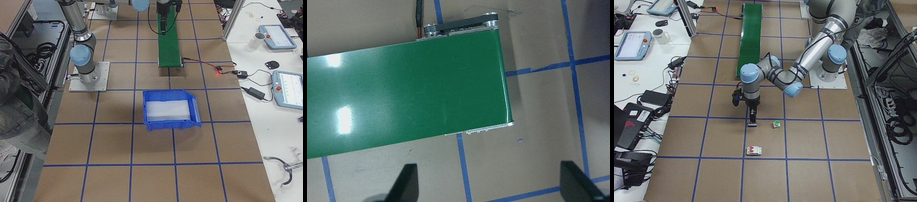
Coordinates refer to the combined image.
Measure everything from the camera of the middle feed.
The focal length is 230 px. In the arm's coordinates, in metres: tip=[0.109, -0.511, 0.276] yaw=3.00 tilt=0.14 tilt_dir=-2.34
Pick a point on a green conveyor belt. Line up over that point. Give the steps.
Green conveyor belt: at (403, 96)
Going straight down, the gripper lands at: (467, 120)
Error right in the picture: about -0.098 m
Error up in the picture: about 0.040 m
Picture right, in the arm's axes = (cos(yaw), sin(yaw)) = (cos(3.00), sin(3.00)) = (-0.990, 0.141)
Picture up, in the arm's axes = (-sin(yaw), cos(yaw)) = (-0.141, -0.990)
Move = error right * picture right + error up * picture up = -0.098 * (-0.990, 0.141) + 0.040 * (-0.141, -0.990) = (0.091, -0.053) m
Target = tip + move = (0.109, -0.511) + (0.091, -0.053) = (0.200, -0.564) m
Distance to move = sqrt(0.091^2 + (-0.053)^2) = 0.105 m
Lined up before the move (within 0.02 m)? 0.105 >= 0.02, so no
